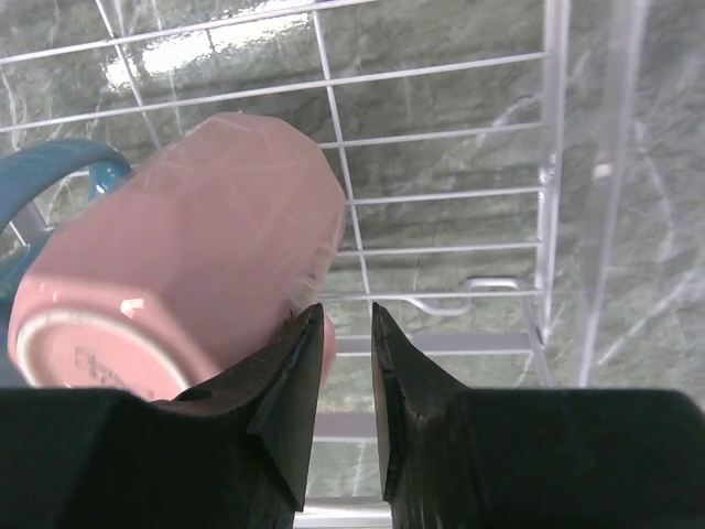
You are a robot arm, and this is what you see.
What's the camera depth reading for the point at 13,213 in inches? -> 5 inches
Of the point at 90,260 and the point at 431,77, which lies nearer to the camera? -> the point at 90,260
Could you tell me how far apart the point at 431,77 and the point at 13,213 really are in inches? -> 7 inches
Checking: how far is the point at 430,397 from my camera right now in inches? -> 3 inches
Does the point at 38,148 lie beyond 10 inches of the camera? (yes/no) -> no
Estimate how far from the lens the point at 449,316 is. (Unit: inches) -> 11 inches
Find the distance between the point at 400,284 and the camera. (Unit: inches) -> 11 inches
